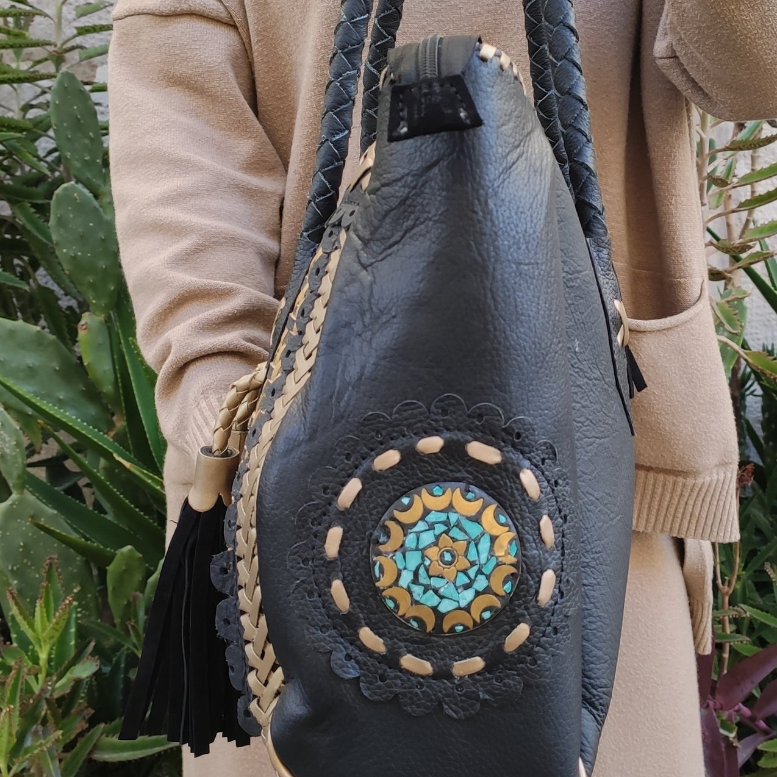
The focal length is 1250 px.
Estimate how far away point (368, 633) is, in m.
0.617
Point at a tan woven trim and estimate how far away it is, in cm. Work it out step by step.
Pixel: (246, 505)
Opposite edges: (264, 734), (318, 252)
Size in pixels = √((318 − 264)² + (734 − 252)²) = 485 px
Real size ≈ 25.9 cm
Distance = focal length × real size ÷ size in pixels = 1250 × 25.9 ÷ 485 = 66.8 cm
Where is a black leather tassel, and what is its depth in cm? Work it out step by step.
Pixel: (186, 645)
Opposite edges: (181, 743), (188, 501)
Size in pixels = √((188 − 181)² + (743 − 501)²) = 242 px
Real size ≈ 15.8 cm
Distance = focal length × real size ÷ size in pixels = 1250 × 15.8 ÷ 242 = 81.6 cm
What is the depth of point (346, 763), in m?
0.636
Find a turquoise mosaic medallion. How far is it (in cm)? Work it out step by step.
Pixel: (445, 557)
Opposite edges: (441, 633), (450, 481)
Size in pixels = √((450 − 441)² + (633 − 481)²) = 152 px
Real size ≈ 7.4 cm
Distance = focal length × real size ÷ size in pixels = 1250 × 7.4 ÷ 152 = 60.9 cm
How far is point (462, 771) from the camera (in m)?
0.629
